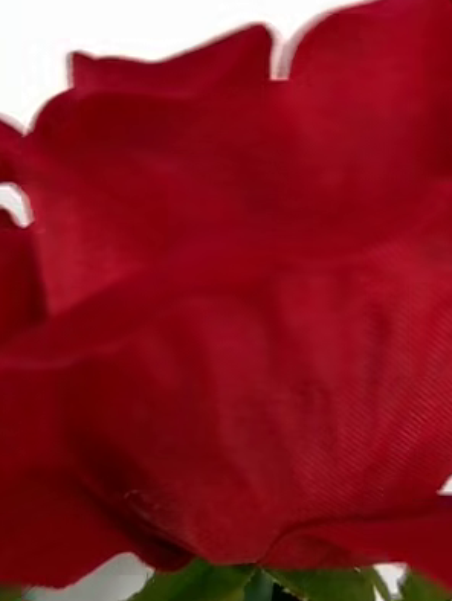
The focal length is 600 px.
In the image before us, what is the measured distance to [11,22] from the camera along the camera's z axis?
16.5 centimetres

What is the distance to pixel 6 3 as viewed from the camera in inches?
6.52

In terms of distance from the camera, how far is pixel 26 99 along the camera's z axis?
0.531 feet

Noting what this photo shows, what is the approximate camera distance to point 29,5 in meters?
0.164

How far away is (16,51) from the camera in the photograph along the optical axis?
0.164 meters

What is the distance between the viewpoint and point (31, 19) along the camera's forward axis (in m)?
0.163
